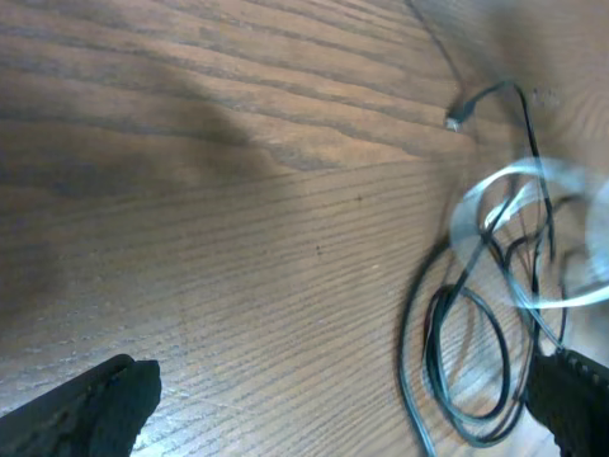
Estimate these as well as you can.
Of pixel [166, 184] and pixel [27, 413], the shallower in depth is pixel [27, 413].
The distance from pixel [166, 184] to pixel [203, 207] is 1.5 cm.
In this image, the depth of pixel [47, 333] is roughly 12.3 cm.
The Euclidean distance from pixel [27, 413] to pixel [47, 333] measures 6.2 cm.
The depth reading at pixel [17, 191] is 12.3 cm.
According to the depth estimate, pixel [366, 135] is 21.8 cm from the camera.
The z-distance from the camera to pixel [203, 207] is 15.7 cm.
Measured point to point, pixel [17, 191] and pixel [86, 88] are 3.9 cm apart.
